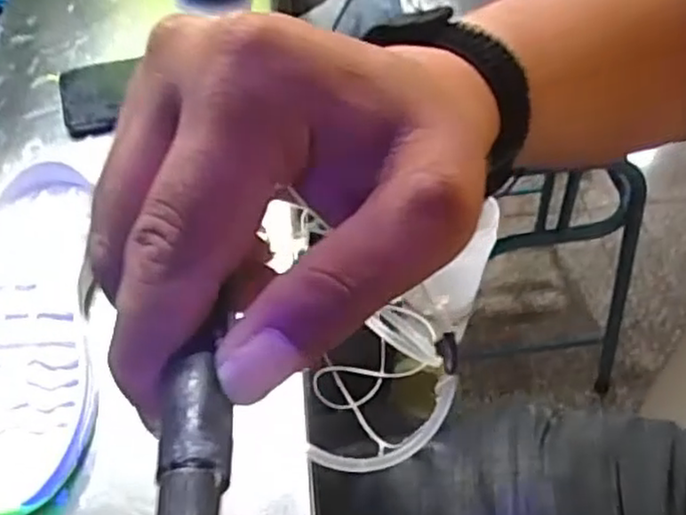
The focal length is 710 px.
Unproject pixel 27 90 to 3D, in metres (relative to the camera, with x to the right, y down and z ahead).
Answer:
(-0.246, -0.129, 0.589)

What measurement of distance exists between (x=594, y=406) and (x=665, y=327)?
23.4cm

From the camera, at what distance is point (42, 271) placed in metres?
0.445

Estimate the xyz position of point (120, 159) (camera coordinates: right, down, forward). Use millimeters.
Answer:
(-52, -22, 173)

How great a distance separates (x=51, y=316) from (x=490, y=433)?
0.306m

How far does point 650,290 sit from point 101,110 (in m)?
1.109

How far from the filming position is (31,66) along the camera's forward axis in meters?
0.614

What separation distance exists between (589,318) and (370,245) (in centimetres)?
120.0

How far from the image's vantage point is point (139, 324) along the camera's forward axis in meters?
0.154

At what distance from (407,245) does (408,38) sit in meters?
0.092

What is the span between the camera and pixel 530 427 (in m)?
0.508

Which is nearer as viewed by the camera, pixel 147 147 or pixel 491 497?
pixel 147 147

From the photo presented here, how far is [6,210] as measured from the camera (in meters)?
0.484

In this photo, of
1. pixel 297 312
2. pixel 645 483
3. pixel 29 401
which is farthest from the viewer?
pixel 645 483

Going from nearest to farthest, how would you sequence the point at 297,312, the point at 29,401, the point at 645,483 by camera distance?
the point at 297,312 < the point at 29,401 < the point at 645,483

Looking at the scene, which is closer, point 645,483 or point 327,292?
point 327,292

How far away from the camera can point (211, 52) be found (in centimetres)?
15.9

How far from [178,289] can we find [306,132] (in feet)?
0.146

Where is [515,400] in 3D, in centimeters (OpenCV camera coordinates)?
(29.7, 24.6, 117.3)

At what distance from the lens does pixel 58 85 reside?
58.3 cm

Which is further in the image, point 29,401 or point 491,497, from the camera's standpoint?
point 491,497

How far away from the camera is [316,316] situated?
0.508 feet

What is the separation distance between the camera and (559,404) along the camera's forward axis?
3.824 ft
